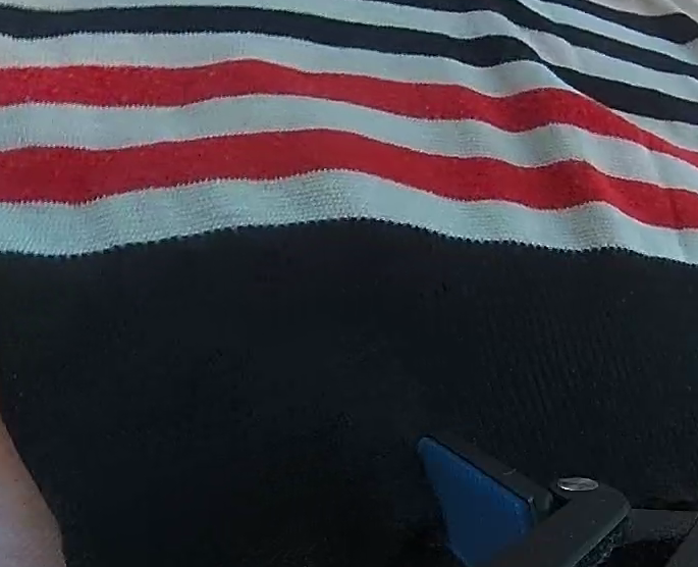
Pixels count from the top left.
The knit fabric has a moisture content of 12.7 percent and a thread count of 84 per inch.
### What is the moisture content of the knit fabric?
12.7 percent

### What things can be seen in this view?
Knit garment, gripper part with a blue pad, a bit of skin

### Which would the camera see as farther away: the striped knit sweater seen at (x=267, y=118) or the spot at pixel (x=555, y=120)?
The spot at pixel (x=555, y=120)

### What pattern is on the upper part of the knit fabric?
Horizontal stripes

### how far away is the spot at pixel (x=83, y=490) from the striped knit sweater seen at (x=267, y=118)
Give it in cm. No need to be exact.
12 centimeters

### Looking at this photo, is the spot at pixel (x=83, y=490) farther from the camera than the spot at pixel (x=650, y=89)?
No

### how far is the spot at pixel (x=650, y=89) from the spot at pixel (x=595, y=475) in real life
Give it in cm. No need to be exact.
21 centimeters

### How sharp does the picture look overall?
Slightly soft and grainy

